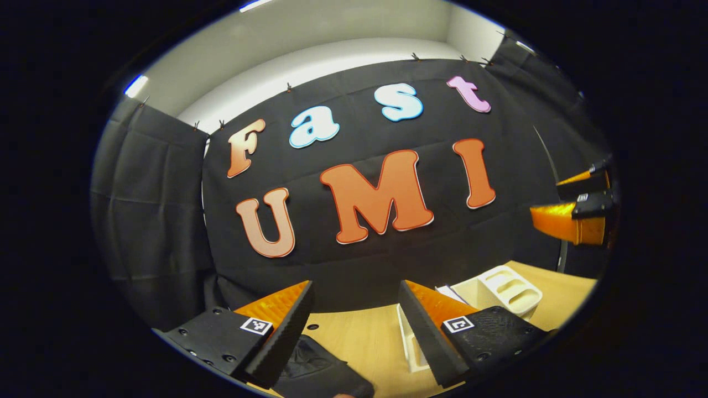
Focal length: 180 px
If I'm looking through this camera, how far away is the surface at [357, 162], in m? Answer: Around 0.688 m.
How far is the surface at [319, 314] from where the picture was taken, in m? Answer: Around 0.731 m.
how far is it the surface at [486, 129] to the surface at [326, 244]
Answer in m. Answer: Around 0.977 m.
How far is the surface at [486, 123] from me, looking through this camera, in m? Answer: Around 0.605 m.
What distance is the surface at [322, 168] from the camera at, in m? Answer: Around 0.715 m.
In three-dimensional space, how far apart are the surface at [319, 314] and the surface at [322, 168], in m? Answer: Around 0.819 m.
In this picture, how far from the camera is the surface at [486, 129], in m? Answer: Around 0.608 m.
